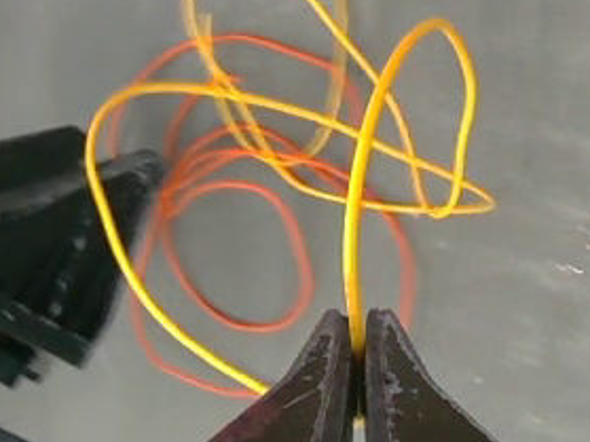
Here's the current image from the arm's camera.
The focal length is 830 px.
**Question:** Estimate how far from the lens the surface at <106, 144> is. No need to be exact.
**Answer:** It's about 41 centimeters away.

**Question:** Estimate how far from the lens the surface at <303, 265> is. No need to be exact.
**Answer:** It's about 37 centimeters away.

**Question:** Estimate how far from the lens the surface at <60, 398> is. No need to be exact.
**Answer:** It's about 46 centimeters away.

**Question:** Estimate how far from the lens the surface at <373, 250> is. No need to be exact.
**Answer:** It's about 35 centimeters away.

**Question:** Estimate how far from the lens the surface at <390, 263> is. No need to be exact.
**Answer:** It's about 35 centimeters away.

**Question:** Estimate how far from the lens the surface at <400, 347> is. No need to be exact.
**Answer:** It's about 12 centimeters away.

